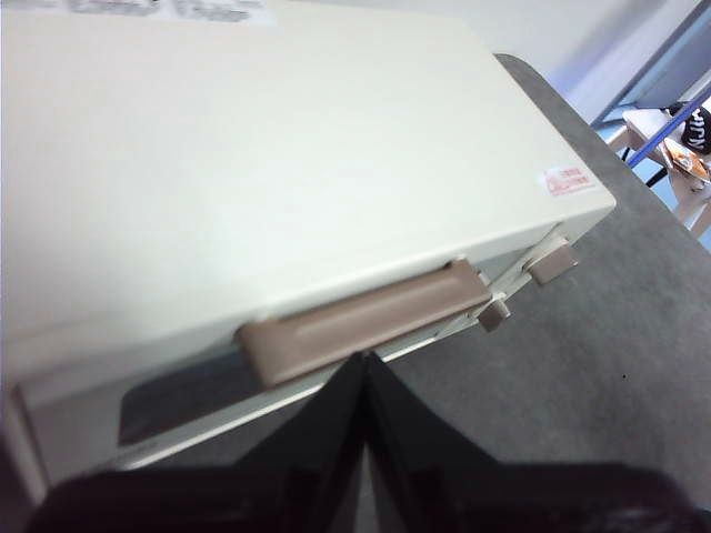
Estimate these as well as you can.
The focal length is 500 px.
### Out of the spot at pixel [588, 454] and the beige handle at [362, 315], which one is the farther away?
spot at pixel [588, 454]

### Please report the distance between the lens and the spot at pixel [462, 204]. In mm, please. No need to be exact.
285

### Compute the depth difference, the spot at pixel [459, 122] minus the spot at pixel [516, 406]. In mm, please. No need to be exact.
-142

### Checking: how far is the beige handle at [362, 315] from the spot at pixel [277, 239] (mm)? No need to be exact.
52

